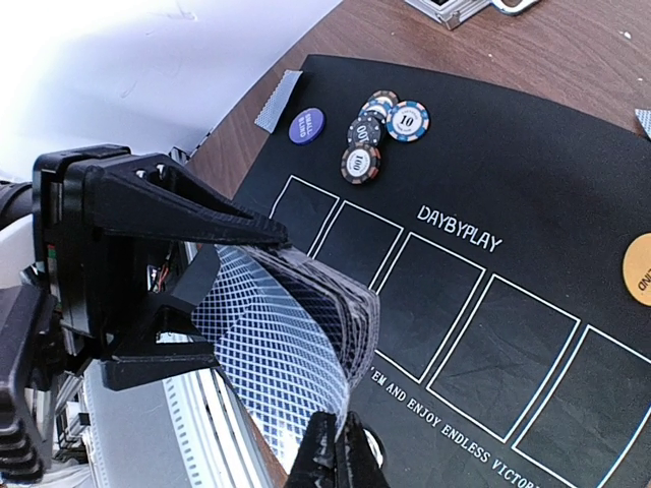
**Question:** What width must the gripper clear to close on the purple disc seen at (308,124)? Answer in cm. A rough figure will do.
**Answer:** Close to 5 cm.

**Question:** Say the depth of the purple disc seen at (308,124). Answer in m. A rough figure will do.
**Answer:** I'd estimate 0.37 m.

